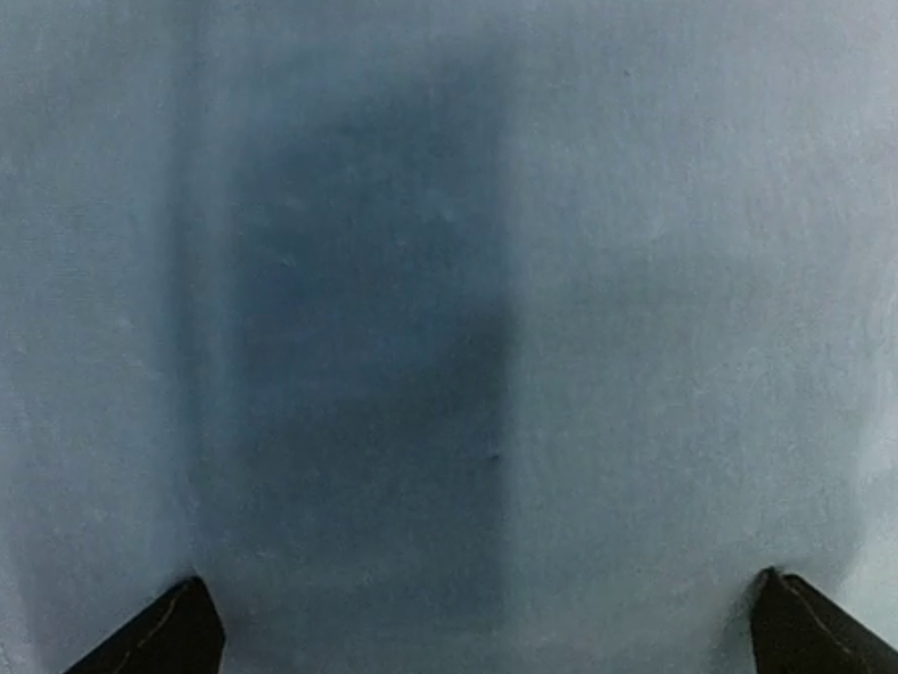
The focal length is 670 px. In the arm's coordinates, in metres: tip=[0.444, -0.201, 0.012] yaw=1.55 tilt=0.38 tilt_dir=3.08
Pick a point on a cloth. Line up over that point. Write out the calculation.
Cloth: pixel (473, 225)
Where the gripper would land: (485, 617)
Error right in the image: about 0.000 m
Error up in the image: about 0.061 m
Image right, in the arm's axes = (cos(yaw), sin(yaw)) = (cos(1.55), sin(1.55)) = (0.021, 1.000)
Image up, in the arm's axes = (-sin(yaw), cos(yaw)) = (-1.000, 0.021)
Move = error right * image right + error up * image up = 0.000 * (0.021, 1.000) + 0.061 * (-1.000, 0.021) = (-0.061, 0.001) m
New position = tip + move = (0.444, -0.201) + (-0.061, 0.001) = (0.383, -0.200) m
Length of the move = sqrt((-0.061)^2 + 0.001^2) = 0.061 m
Lined up to begin with (within 0.02 m)? 0.061 >= 0.02, so no
